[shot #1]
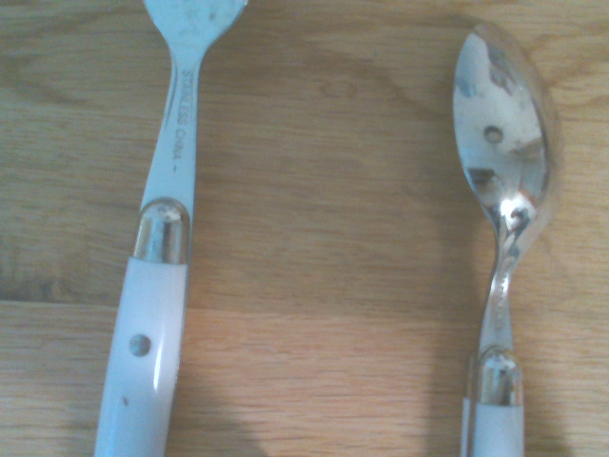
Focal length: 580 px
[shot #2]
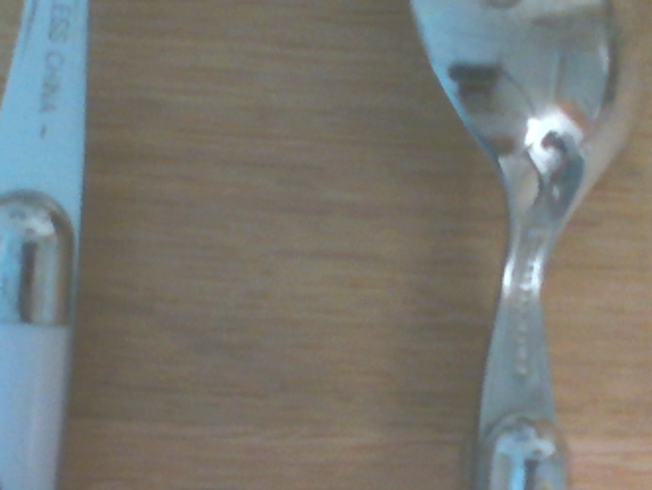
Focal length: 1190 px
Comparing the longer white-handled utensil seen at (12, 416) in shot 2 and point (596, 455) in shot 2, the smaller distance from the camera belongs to the longer white-handled utensil seen at (12, 416) in shot 2.
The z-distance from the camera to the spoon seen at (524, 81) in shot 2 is 0.13m.
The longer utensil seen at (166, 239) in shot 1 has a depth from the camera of 0.13m.
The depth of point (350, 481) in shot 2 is 0.15m.
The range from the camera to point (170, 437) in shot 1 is 0.14m.
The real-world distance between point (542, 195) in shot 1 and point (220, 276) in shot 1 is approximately 0.08m.
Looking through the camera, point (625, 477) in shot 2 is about 0.15m away.
